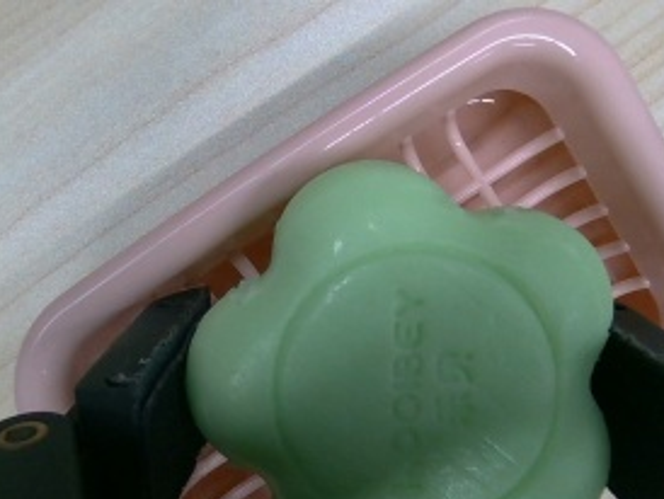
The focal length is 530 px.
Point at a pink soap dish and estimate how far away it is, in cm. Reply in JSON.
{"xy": [512, 115], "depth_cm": 11.0}
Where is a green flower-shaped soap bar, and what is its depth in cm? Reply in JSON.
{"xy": [391, 364], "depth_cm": 7.0}
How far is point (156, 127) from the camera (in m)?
0.12
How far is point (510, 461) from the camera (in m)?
0.07
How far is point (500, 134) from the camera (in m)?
0.11
